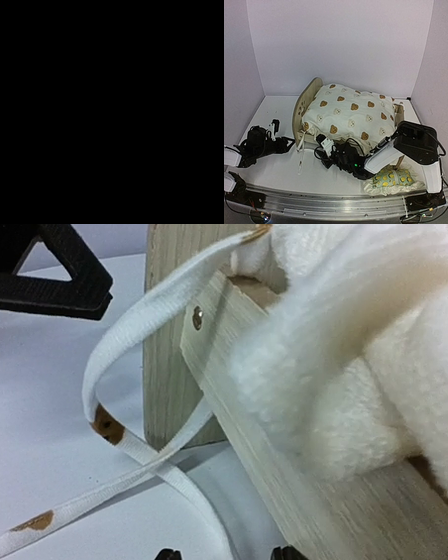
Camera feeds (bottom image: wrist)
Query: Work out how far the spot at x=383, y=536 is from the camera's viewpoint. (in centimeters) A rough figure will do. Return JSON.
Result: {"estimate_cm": 6}
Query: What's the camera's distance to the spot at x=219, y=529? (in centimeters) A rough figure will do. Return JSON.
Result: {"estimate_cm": 17}
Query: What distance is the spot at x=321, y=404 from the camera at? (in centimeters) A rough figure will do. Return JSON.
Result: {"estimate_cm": 6}
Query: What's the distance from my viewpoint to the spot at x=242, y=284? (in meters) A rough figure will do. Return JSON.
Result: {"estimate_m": 0.10}
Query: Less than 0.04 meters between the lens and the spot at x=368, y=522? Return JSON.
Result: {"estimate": false}
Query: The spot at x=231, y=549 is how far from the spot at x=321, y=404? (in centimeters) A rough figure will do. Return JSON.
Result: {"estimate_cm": 13}
